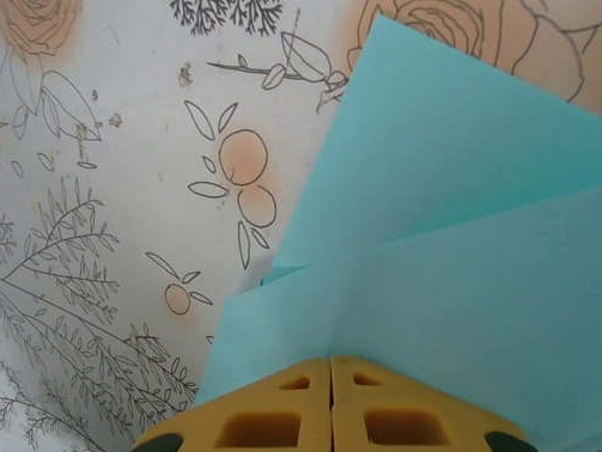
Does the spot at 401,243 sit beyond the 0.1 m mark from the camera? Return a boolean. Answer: False
